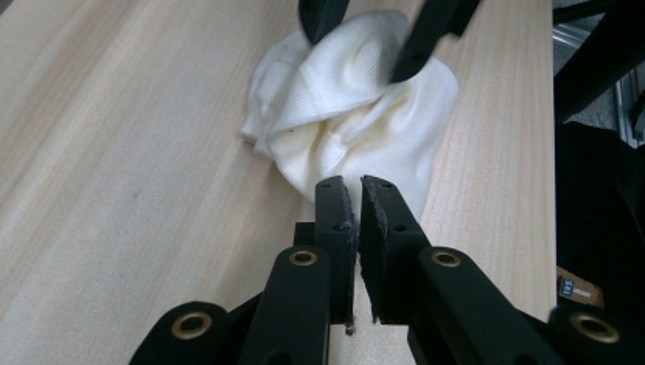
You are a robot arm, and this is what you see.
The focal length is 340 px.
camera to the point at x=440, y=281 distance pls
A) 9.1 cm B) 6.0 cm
B
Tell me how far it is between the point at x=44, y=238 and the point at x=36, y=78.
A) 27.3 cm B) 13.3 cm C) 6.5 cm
C
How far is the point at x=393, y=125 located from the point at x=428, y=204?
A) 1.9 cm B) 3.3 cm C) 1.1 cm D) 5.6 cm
D
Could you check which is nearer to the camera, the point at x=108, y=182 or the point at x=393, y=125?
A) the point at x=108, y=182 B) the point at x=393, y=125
B
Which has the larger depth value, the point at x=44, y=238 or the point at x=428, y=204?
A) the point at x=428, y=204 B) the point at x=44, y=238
A
